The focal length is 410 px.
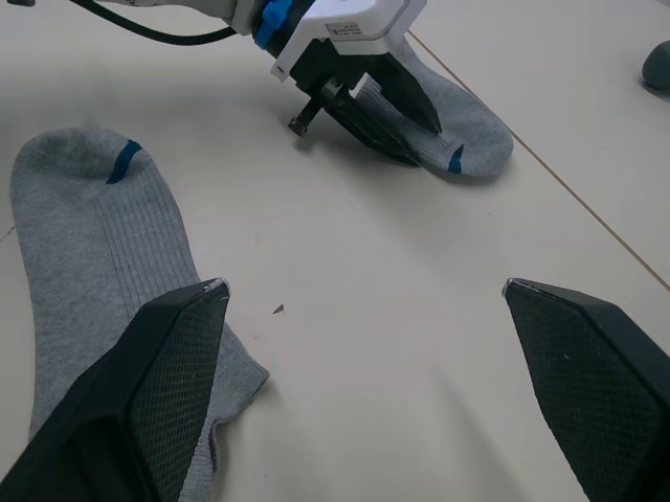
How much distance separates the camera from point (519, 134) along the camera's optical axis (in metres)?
0.308

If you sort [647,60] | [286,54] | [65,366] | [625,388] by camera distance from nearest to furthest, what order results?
[625,388] → [65,366] → [286,54] → [647,60]

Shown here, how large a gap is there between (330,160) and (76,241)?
6.16 inches

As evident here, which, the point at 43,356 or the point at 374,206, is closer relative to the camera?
the point at 43,356

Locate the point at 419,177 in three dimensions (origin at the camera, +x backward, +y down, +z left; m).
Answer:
(-0.276, -0.051, -0.058)

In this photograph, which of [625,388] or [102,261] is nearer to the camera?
[625,388]

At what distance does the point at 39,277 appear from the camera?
19.4 centimetres

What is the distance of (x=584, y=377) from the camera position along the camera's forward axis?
7.1cm

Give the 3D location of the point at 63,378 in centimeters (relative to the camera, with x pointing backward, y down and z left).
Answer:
(-17.1, 5.2, 11.3)

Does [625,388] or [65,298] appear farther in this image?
[65,298]

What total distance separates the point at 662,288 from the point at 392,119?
0.195 meters

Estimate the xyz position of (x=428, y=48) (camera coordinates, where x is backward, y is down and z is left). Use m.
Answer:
(-0.369, -0.186, -0.087)

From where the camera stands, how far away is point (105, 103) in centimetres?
28.3

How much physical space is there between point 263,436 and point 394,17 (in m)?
0.194

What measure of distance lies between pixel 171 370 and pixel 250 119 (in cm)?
25.2

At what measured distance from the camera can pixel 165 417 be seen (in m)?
0.066

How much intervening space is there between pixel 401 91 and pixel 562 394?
0.227 metres

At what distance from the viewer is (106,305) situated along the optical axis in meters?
0.188

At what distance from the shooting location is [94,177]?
236mm

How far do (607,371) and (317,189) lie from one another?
21.2cm

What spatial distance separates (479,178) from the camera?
27.9 centimetres

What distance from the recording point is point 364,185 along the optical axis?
0.880ft

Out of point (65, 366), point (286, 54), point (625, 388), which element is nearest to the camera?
point (625, 388)
